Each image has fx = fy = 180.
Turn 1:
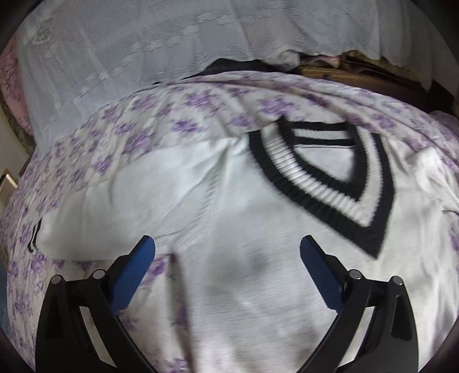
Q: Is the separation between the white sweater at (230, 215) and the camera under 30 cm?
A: yes
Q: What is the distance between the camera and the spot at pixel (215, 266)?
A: around 13.5 cm
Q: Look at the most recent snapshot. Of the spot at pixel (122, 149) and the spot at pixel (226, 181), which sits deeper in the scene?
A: the spot at pixel (122, 149)
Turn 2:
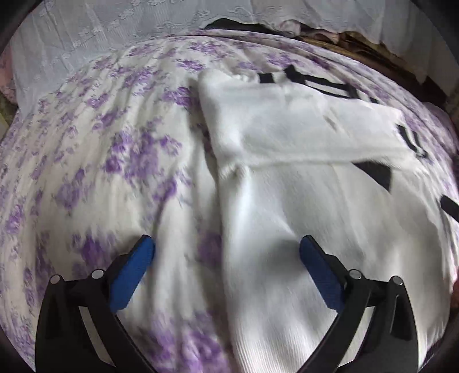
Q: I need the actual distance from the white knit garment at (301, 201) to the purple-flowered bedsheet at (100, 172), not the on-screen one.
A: around 16.4 cm
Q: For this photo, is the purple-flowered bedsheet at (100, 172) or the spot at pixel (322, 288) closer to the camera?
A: the spot at pixel (322, 288)
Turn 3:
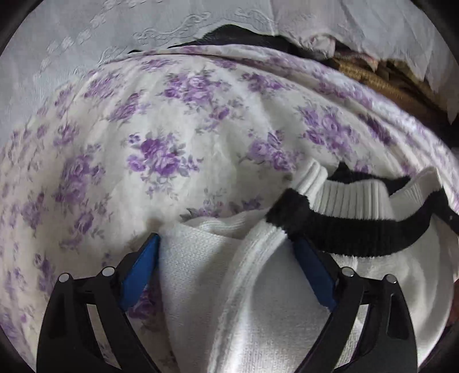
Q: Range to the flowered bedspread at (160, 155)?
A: around 13.1 cm
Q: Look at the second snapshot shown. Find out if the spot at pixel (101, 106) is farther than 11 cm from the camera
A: yes
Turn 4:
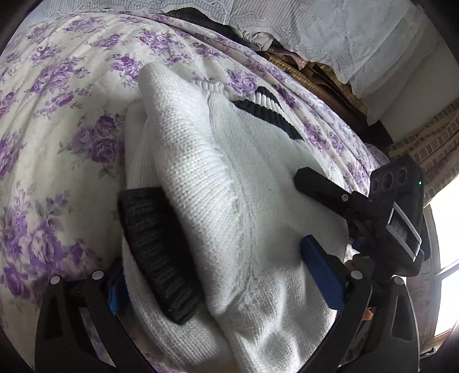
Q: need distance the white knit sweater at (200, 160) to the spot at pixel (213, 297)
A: around 5.8 cm
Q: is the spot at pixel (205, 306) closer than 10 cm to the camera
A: yes
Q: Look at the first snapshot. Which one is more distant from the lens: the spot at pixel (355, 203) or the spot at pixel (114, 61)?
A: the spot at pixel (114, 61)
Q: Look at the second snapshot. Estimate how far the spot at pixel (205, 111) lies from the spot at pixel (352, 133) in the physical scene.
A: around 15.7 cm
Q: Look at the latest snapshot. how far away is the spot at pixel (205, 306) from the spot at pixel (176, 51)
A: around 27.8 cm
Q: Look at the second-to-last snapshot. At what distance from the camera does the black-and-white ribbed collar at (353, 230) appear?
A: around 8.7 cm
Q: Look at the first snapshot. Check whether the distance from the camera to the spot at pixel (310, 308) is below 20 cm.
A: yes
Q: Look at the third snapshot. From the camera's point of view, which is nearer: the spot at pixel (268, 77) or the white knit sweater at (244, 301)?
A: the white knit sweater at (244, 301)
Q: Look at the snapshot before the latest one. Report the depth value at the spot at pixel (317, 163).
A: around 10.9 cm
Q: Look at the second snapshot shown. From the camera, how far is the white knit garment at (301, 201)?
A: around 11.9 cm
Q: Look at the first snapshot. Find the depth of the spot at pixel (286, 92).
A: around 30.4 cm
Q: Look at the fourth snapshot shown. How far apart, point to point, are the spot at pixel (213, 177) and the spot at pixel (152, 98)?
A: around 4.8 cm
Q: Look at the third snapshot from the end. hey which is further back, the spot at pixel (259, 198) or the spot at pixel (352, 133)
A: the spot at pixel (352, 133)
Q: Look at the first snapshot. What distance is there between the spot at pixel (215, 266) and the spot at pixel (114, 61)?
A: around 66.1 cm
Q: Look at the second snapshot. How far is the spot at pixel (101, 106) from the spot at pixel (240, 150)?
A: around 21.5 cm
